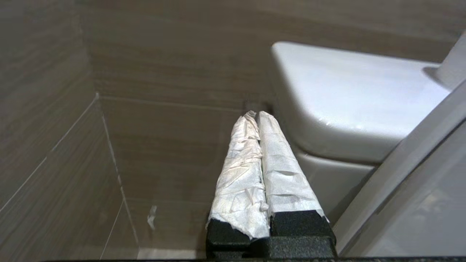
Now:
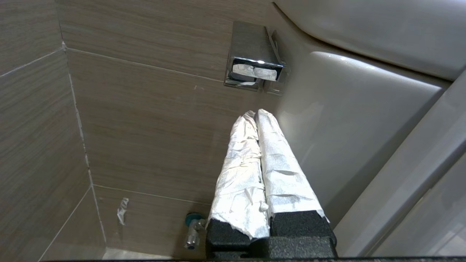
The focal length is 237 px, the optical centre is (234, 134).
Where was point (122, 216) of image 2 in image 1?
[152, 222]
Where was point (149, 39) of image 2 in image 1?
[168, 83]
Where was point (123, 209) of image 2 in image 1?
[153, 216]
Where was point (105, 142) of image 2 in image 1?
[134, 165]
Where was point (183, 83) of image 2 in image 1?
[198, 114]
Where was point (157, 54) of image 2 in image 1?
[175, 94]
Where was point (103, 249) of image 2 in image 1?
[136, 248]
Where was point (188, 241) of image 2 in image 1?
hidden
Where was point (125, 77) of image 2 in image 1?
[149, 113]
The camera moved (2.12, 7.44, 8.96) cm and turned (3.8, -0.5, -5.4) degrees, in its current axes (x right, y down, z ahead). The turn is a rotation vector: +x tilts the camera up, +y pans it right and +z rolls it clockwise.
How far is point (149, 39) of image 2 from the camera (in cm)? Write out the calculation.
Same point in image 1: (168, 83)
Lens distortion: small
With the camera's turn undone = (168, 83) rotated by (-3.8, 0.5, 5.4) degrees = (175, 94)
Disparity in y = 94 - 39 = 55 px
Pixels from centre = 94 - 134 = -40 px
Depth = (focal length * move down - pixels from centre * move ahead) / disparity = (237 * 7.44 - (-40) * 8.96) / 55 = (1763.28 - (-358.4)) / 55 = 2121.68 / 55 = 38.6 cm
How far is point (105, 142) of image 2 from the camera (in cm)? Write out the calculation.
Same point in image 1: (134, 165)
Lens distortion: small
With the camera's turn undone = (134, 165) rotated by (-3.8, 0.5, 5.4) degrees = (132, 171)
Disparity in y = 171 - 142 = 29 px
Pixels from centre = 171 - 134 = 37 px
Depth = (focal length * move down - pixels from centre * move ahead) / disparity = (237 * 7.44 - 37 * 8.96) / 29 = (1763.28 - 331.52) / 29 = 1431.76 / 29 = 49.4 cm
